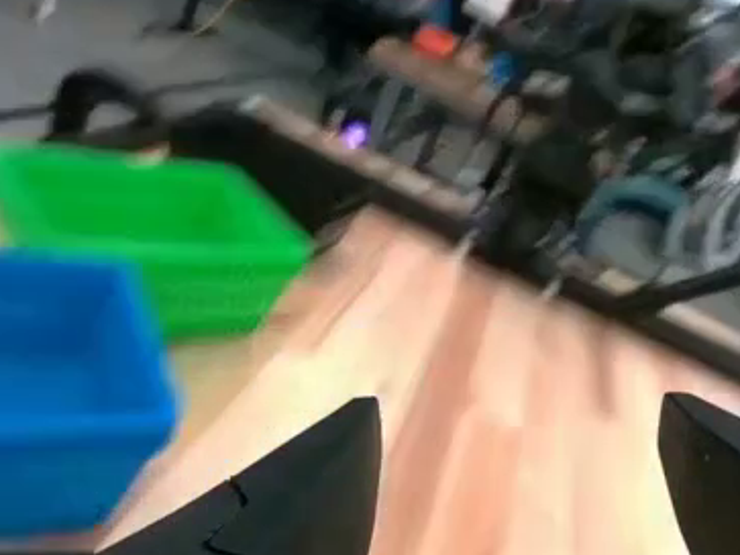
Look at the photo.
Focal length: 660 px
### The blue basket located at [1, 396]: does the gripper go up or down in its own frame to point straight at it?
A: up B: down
B: down

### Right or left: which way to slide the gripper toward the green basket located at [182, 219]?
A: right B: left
B: left

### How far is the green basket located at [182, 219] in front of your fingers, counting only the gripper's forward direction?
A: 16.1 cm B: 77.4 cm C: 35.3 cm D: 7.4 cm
C: 35.3 cm

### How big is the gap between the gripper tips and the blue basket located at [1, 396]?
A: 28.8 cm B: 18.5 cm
A: 28.8 cm

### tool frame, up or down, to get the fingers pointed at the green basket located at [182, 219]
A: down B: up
A: down

